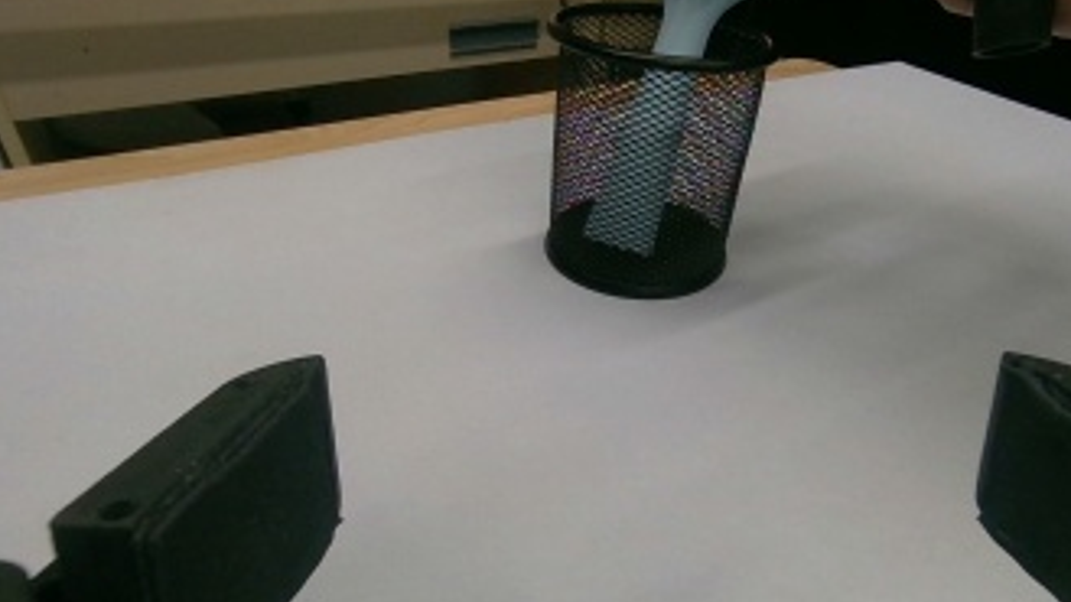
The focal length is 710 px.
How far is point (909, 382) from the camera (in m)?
0.264
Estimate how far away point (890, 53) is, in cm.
103.6
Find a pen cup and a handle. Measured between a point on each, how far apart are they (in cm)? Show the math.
Pen cup: at (652, 109), depth ≈ 25.4 cm
Handle: at (1027, 21), depth ≈ 24.5 cm
Gap in the image plane ≈ 13.3 cm
Depth gap = 25.4 − 24.5 = 0.9 cm
Total distance = √(gap in the image plane² + depth gap²) = √(13.3² + 0.9²) = 13.3 cm
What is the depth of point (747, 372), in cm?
26.3
